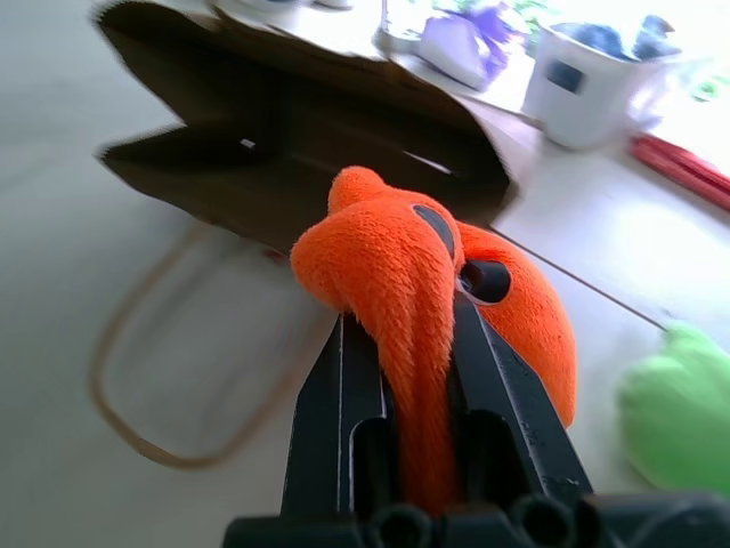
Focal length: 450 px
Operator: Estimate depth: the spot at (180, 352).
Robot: 215 mm
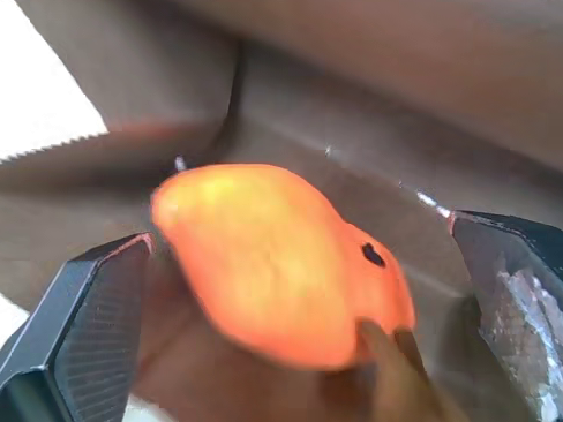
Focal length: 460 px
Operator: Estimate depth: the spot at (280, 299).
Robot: 112 mm
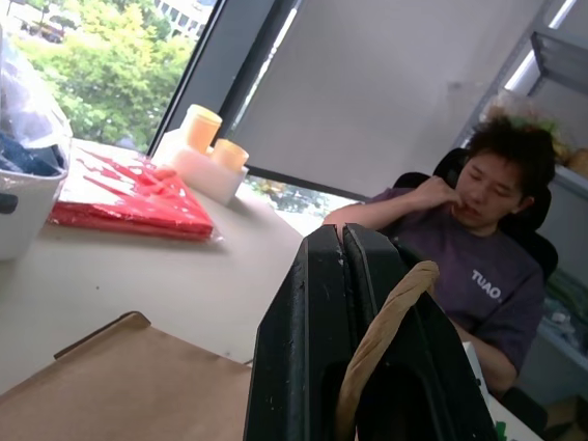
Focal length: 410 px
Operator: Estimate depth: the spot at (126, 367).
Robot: 297 mm
